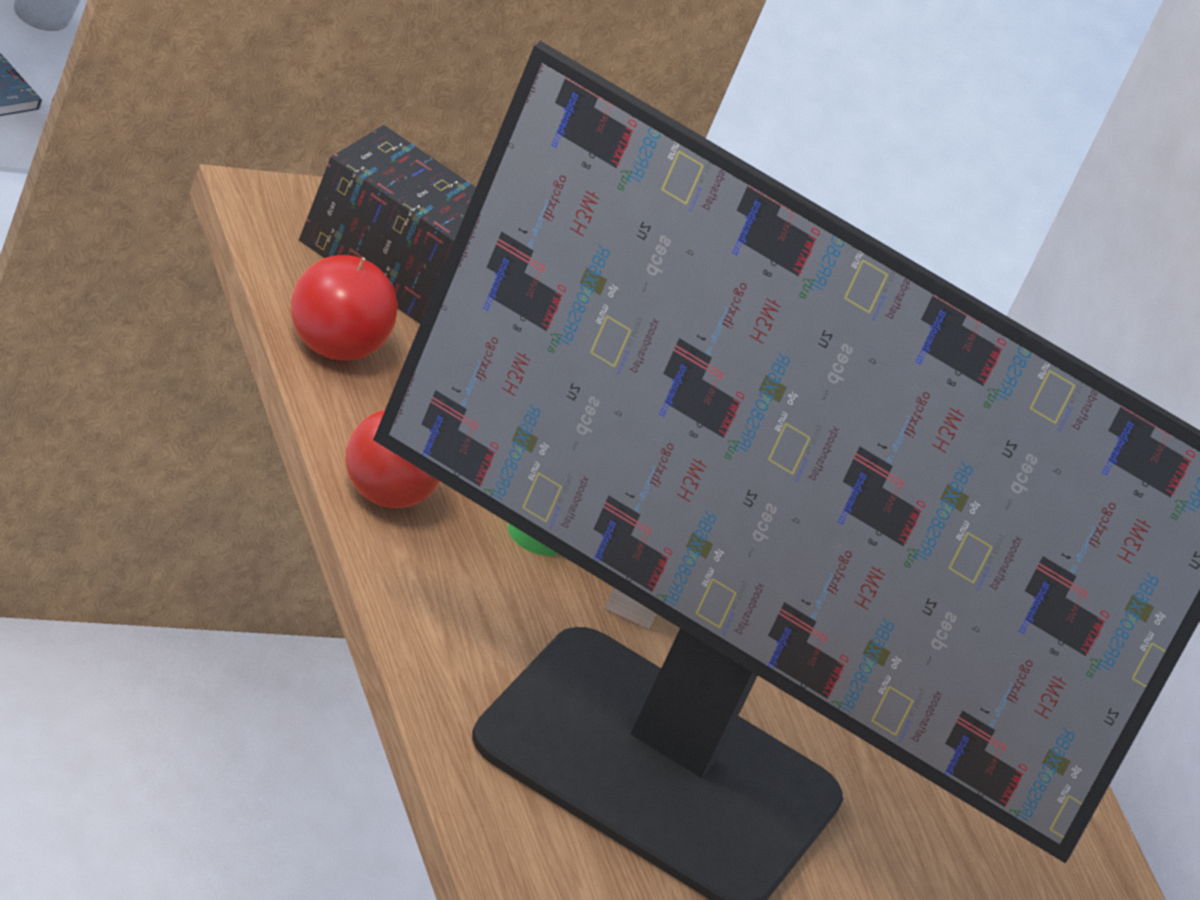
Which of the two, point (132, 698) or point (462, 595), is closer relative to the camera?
point (462, 595)

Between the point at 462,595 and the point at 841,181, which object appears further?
the point at 841,181

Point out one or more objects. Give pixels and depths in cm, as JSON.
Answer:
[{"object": "monitor", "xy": [786, 497], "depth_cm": 314.2}]

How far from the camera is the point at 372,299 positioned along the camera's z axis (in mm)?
3472

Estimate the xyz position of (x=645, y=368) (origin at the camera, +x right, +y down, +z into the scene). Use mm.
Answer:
(28, -51, 3146)

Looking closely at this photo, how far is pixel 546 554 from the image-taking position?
3420mm

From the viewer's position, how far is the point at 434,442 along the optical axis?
3242 millimetres

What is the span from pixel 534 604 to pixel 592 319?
0.297 m

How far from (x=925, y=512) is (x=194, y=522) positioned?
125.5 centimetres

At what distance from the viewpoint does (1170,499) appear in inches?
118.96

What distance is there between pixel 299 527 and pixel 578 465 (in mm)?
1101

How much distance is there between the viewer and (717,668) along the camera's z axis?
10.615 ft

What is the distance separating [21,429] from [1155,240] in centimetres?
95.4

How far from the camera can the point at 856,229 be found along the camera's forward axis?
304.1cm

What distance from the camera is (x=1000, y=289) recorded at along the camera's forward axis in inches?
203.46

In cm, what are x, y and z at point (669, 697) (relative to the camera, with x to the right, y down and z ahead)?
(4.5, 16.0, 326.2)

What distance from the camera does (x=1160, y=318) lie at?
12.396 ft

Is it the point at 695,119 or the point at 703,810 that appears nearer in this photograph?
the point at 703,810
